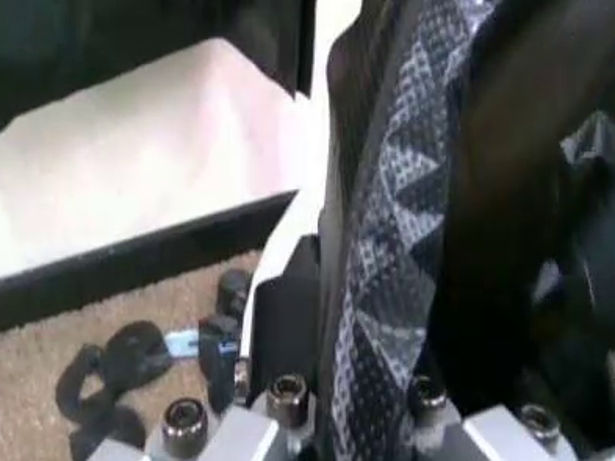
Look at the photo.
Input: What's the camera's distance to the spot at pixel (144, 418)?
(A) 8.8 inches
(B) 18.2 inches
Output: B
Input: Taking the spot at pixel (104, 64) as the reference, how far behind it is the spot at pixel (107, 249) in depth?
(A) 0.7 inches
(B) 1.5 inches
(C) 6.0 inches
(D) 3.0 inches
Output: C
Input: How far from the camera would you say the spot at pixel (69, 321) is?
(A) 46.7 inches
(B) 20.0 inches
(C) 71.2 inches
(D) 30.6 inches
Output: B
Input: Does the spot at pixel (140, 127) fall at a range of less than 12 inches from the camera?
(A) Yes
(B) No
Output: B
